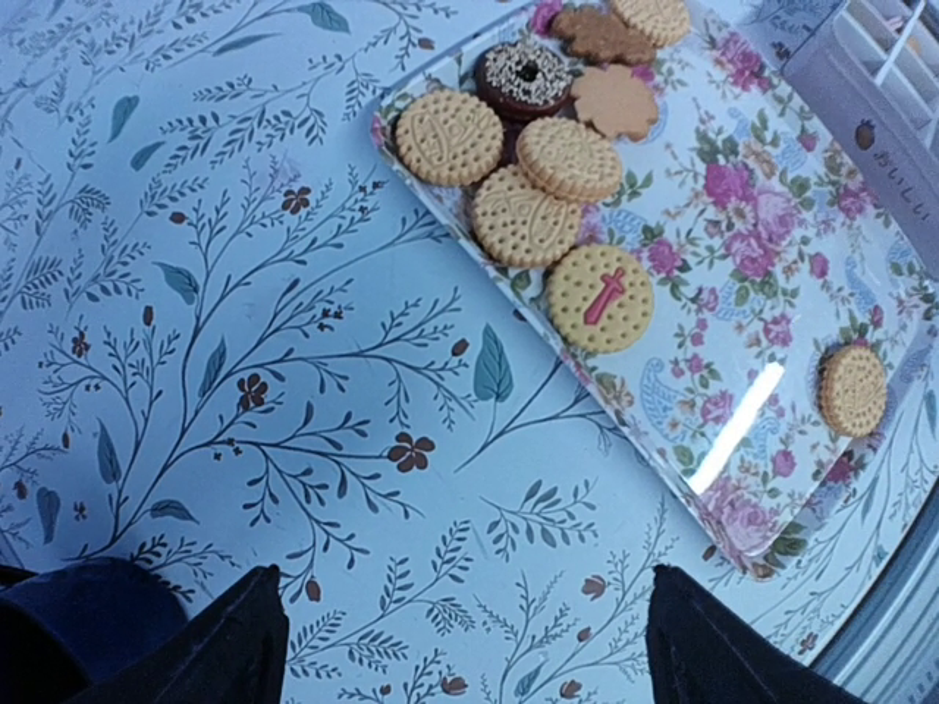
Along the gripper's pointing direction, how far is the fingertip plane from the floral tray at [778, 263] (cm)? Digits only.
15.6
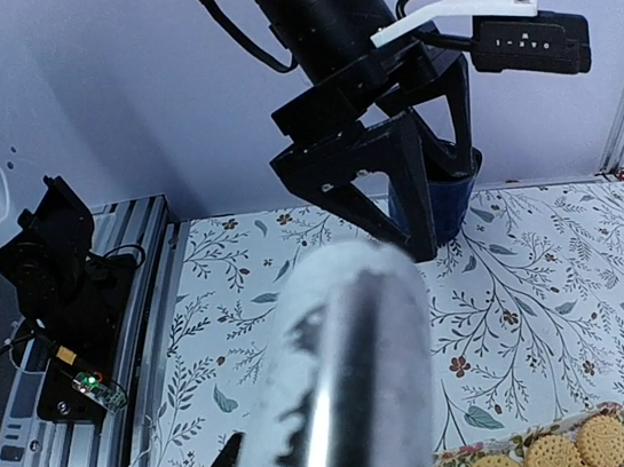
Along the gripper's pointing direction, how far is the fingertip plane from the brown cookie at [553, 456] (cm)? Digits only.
6.7
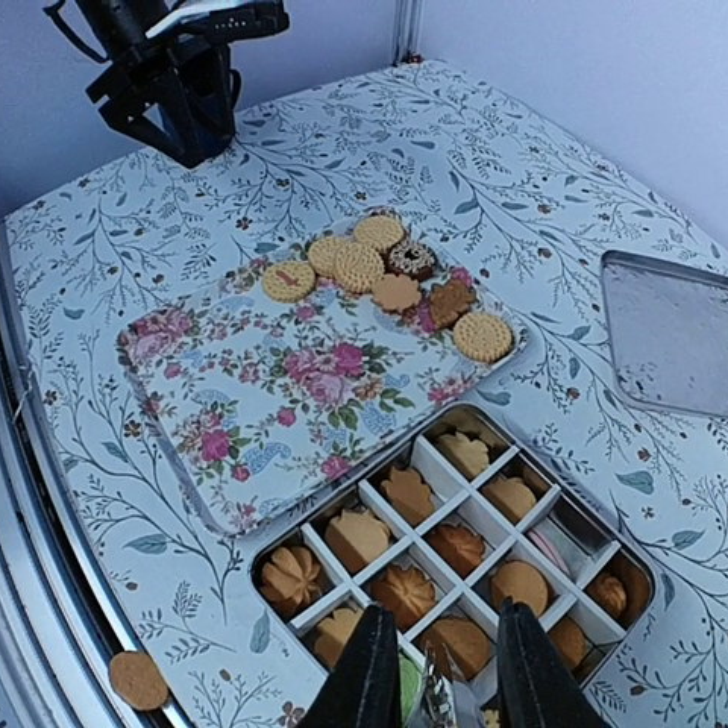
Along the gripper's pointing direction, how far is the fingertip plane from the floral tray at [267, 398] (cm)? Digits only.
26.4
